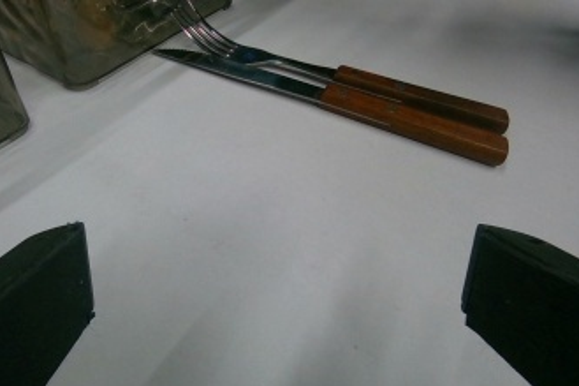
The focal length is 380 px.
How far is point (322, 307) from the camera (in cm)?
14.4
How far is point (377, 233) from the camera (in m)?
0.168
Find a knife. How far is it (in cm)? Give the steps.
Pixel: (463, 140)
Endpoints: (196, 51), (505, 153)
Apparent size = √((505 − 196)² + (153 − 51)²) = 325 px
Actual size ≈ 18.3 cm
Distance from the camera = focal length × actual size / apparent size = 380 × 18.3 / 325 = 21.4 cm
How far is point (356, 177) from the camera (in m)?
0.188
